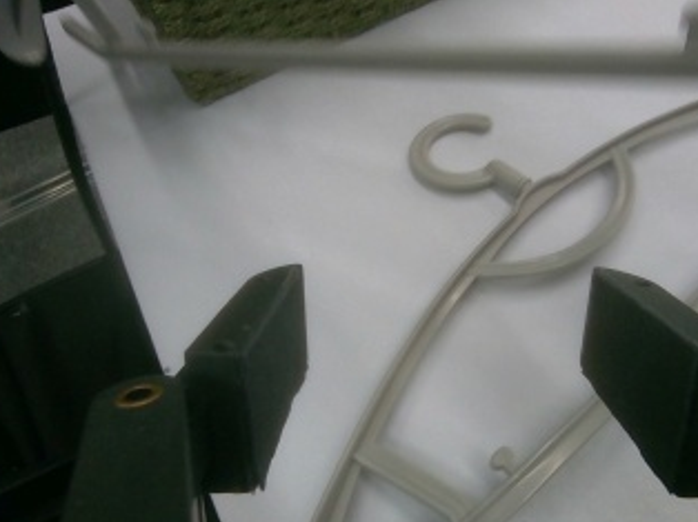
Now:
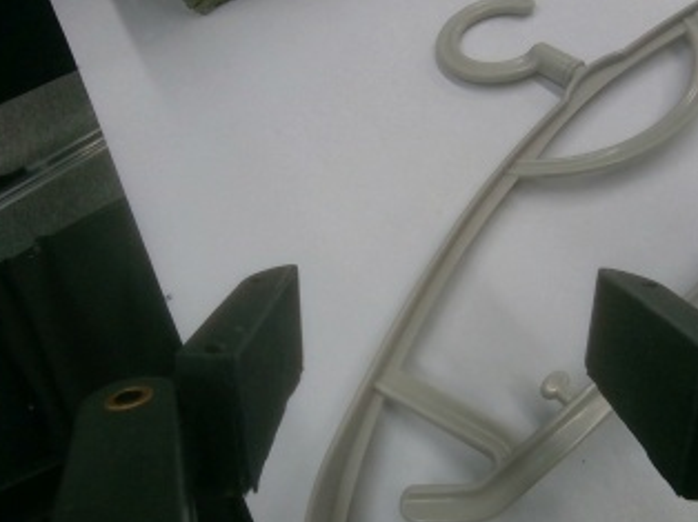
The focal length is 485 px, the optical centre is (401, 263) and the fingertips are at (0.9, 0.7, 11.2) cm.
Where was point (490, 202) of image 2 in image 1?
[453, 297]
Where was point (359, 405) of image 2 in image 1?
[339, 475]
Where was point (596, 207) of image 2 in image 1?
[540, 304]
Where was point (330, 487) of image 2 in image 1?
out of view
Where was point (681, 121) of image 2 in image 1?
[608, 233]
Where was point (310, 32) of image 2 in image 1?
[299, 130]
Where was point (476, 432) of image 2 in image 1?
[438, 497]
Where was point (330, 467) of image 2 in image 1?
out of view
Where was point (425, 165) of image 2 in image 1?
[398, 260]
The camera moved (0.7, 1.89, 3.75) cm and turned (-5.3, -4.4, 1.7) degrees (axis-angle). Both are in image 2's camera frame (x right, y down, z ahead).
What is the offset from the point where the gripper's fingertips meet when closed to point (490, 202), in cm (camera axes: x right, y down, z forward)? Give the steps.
Same point in image 1: (453, 297)
Lens distortion: small
With the camera's turn undone = (453, 297) rotated by (5.3, 4.4, -1.7) degrees = (491, 250)
Shift in y = 250 − 202 = 48 px
Pixels from centre = 250 − 263 = -13 px
Depth = (focal length × move down − pixels from centre × move ahead) ÷ shift = (485 × 1.89 − (-13) × 3.75) ÷ 48 = (916.65 − (-48.75)) ÷ 48 = 965.4 ÷ 48 = 20.1 cm
Right of the camera = (x − centre x) × depth ÷ focal length = (490 − 401) × 20.1 ÷ 485 = 3.7 cm
Down from the camera = (y − centre y) × depth ÷ focal length = (202 − 263) × 20.1 ÷ 485 = -2.5 cm
Offset = (right, down, depth) − fingertips = (3.7, -2.5, 20.1) − (0.9, 0.7, 11.2) = (2.8, -3.2, 8.9) cm
Between the fingers? no
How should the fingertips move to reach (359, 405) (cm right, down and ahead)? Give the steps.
Same point in image 1: (339, 475)
Lens distortion: small
With the camera's turn undone = (339, 475) rotated by (5.3, 4.4, -1.7) degrees = (383, 423)
Shift in x = 383 − 359 = 24 px
Pixels from centre = 383 − 401 = -18 px
Depth = (focal length × move right − pixels from centre × move ahead) ÷ shift = (485 × 0.7 − (-18) × 3.75) ÷ 24 = (339.5 − (-67.5)) ÷ 24 = 407 ÷ 24 = 17.0 cm
Right of the camera = (x − centre x) × depth ÷ focal length = (359 − 401) × 17.0 ÷ 485 = -1.5 cm
Down from the camera = (y − centre y) × depth ÷ focal length = (405 − 263) × 17.0 ÷ 485 = 5.0 cm
Offset = (right, down, depth) − fingertips = (-1.5, 5.0, 17.0) − (0.9, 0.7, 11.2) = (-2.4, 4.3, 5.8) cm
Between the fingers? no
